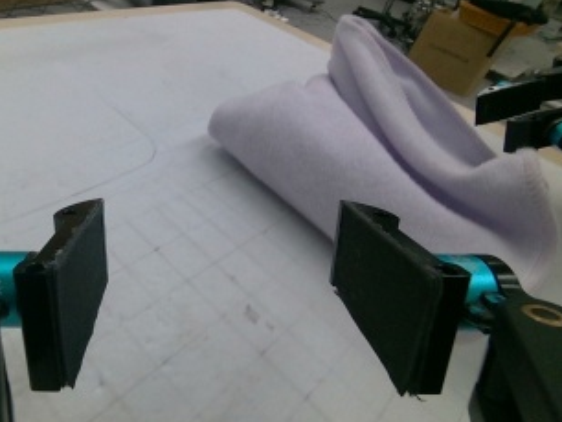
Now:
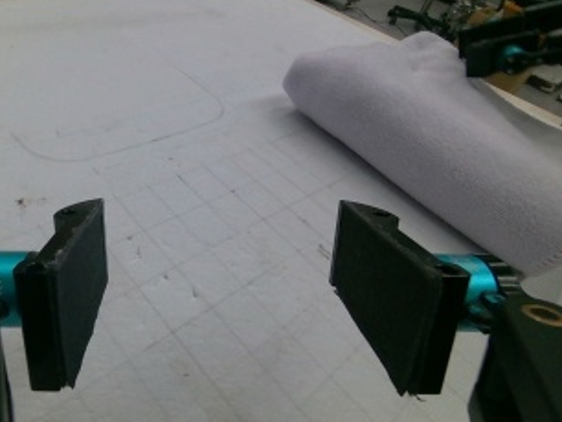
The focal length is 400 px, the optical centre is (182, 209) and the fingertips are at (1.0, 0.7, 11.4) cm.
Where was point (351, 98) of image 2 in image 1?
[275, 140]
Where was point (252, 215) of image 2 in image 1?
[175, 277]
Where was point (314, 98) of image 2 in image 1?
[238, 142]
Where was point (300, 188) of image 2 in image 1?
[231, 238]
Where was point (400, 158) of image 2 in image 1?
[332, 200]
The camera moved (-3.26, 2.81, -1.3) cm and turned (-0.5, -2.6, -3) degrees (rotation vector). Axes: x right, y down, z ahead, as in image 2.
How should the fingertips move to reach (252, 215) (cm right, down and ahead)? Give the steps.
In image 1: (175, 277)
Lens distortion: small
Corrected for the turn = (175, 277) rotated by (0.5, 2.6, 3) degrees = (190, 273)
Disparity in x = 190 - 252 = -62 px
Pixels from centre = 190 - 182 = 8 px
Depth = (focal length * move right - pixels from centre * move ahead) / disparity = (400 * (-3.26) - 8 * (-1.3)) / (-62) = (-1304 - (-10.4)) / (-62) = -1293.6 / (-62) = 20.9 cm
Right of the camera = (x - centre x) * depth / focal length = (252 - 182) * 20.9 / 400 = 3.7 cm
Down from the camera = (y - centre y) * depth / focal length = (215 - 209) * 20.9 / 400 = 0.3 cm
From the fingertips = (right, down, depth) - fingertips = (3.7, 0.3, 20.9) - (1.0, 0.7, 11.4) = (2.7, -0.4, 9.5) cm
If I closed now, would that point be between the fingertips? no
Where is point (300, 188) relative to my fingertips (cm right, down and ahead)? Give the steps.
In image 1: (231, 238)
Lens distortion: small
Corrected for the turn = (231, 238) rotated by (0.5, 2.6, 3) degrees = (248, 238)
Disparity in x = 248 - 300 = -52 px
Pixels from centre = 248 - 182 = 66 px
Depth = (focal length * move right - pixels from centre * move ahead) / disparity = (400 * (-3.26) - 66 * (-1.3)) / (-52) = (-1304 - (-85.8)) / (-52) = -1218.2 / (-52) = 23.4 cm
Right of the camera = (x - centre x) * depth / focal length = (300 - 182) * 23.4 / 400 = 6.9 cm
Down from the camera = (y - centre y) * depth / focal length = (188 - 209) * 23.4 / 400 = -1.2 cm
From the fingertips = (right, down, depth) - fingertips = (6.9, -1.2, 23.4) - (1.0, 0.7, 11.4) = (5.9, -1.9, 12.0) cm
If I closed now, would that point be between the fingertips? no
